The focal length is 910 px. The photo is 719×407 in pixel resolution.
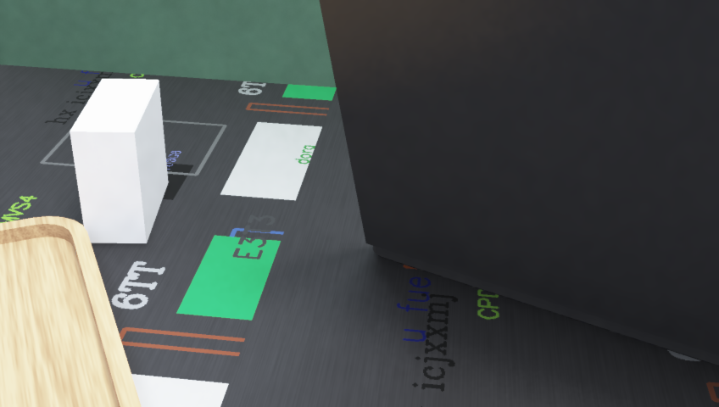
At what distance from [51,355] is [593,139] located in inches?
9.91

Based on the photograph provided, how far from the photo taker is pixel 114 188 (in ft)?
1.556

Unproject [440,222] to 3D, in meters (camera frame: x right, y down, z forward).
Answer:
(0.039, 0.009, 0.440)

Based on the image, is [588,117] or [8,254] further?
[8,254]

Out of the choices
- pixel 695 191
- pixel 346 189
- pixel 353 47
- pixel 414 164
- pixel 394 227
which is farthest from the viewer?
pixel 346 189

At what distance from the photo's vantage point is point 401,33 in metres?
0.366

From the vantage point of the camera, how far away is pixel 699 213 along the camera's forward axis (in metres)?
0.356

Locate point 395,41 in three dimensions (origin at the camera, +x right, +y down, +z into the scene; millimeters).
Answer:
(15, -66, 370)

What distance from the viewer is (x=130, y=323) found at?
432 millimetres

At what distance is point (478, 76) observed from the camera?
14.24 inches

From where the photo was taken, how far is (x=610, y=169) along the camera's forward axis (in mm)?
362

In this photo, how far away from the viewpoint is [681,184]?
35.0 centimetres

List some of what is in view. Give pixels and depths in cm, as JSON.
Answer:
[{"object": "box", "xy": [120, 160], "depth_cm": 46.6}]

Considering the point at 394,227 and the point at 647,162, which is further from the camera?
the point at 394,227

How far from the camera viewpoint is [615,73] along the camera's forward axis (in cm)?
32.8

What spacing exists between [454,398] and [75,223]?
22.7cm

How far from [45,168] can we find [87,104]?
0.100 meters

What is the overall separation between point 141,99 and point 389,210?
151 millimetres
